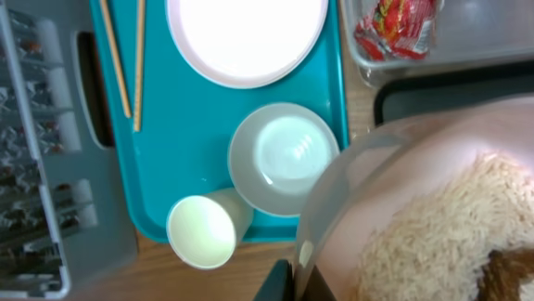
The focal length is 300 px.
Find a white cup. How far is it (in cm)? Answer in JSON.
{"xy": [210, 217], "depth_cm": 31.0}
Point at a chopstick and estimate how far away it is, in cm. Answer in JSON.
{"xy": [116, 54], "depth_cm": 38.0}
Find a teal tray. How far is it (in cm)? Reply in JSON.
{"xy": [171, 154], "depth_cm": 39.6}
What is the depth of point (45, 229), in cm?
43.3
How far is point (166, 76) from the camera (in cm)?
38.0
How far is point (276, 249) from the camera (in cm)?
38.6
